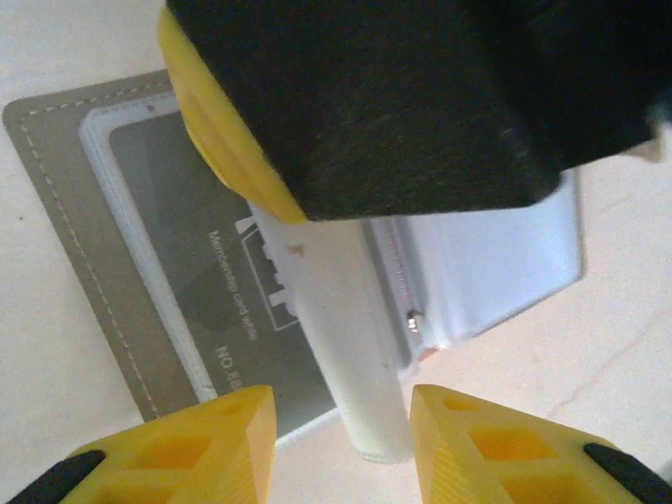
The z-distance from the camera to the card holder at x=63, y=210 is 0.096 m.
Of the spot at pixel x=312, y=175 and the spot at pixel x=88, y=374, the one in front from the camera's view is the spot at pixel x=312, y=175.
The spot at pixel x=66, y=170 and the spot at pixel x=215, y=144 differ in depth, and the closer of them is the spot at pixel x=215, y=144.
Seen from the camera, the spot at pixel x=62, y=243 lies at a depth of 0.097 m.
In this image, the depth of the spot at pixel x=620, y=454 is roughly 0.061 m.
